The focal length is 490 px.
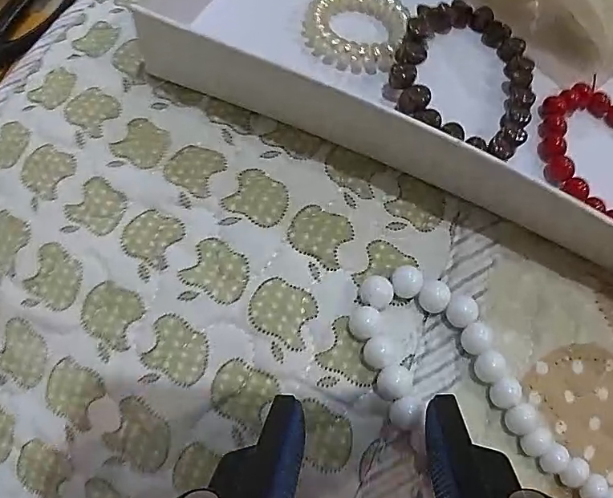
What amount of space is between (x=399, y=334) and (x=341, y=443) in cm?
3.6

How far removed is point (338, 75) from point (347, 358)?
0.315ft

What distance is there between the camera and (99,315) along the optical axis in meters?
0.135

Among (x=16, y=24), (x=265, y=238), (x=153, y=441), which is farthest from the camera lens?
(x=16, y=24)

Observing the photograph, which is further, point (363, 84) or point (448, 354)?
point (363, 84)

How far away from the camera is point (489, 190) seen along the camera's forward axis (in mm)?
138

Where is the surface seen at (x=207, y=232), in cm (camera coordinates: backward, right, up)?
(-14.6, -3.0, 0.5)

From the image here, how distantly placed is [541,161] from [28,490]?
0.199 metres

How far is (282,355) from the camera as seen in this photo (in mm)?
135

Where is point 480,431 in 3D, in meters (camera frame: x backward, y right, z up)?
(-0.131, 0.050, -0.053)

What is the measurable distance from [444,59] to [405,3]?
33mm

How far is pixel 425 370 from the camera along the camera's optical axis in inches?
5.36

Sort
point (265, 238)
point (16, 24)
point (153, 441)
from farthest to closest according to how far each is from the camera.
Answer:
point (16, 24), point (265, 238), point (153, 441)

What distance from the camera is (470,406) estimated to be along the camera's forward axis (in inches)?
5.23

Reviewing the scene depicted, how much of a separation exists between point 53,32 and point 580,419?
23.8cm

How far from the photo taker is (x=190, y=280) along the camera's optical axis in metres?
0.141

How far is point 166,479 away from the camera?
0.397 ft

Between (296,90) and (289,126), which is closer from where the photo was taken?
(296,90)

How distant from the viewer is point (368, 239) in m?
0.149

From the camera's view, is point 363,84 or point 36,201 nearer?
point 36,201

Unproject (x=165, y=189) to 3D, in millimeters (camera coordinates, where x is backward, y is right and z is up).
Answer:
(-150, -44, 19)

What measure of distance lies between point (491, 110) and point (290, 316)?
0.338 feet

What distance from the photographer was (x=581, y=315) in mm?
145
